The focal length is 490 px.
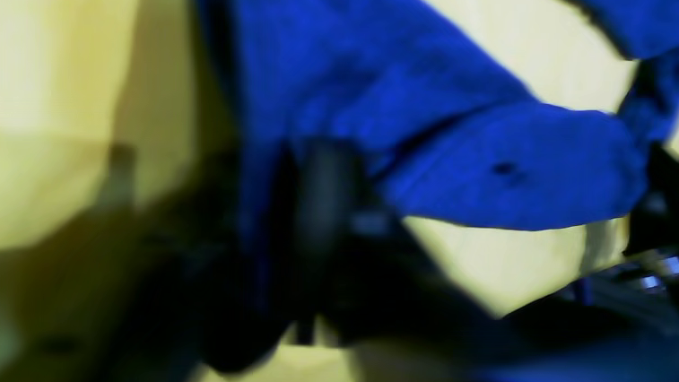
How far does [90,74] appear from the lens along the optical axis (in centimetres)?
9.2

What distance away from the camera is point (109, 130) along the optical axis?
0.320 feet

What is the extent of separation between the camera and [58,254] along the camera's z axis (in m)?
0.097

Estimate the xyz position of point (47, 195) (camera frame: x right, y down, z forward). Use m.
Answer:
(-0.059, 0.001, 0.092)

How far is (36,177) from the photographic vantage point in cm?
9.0

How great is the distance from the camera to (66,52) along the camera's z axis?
8.7cm

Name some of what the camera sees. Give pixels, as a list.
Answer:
- blue cuff (425,120)

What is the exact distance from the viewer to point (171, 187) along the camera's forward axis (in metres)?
0.108

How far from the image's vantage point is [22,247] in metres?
0.092

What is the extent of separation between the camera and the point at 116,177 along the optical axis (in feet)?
0.332

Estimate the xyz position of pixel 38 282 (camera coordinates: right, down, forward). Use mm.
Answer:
(-63, 19, 96)
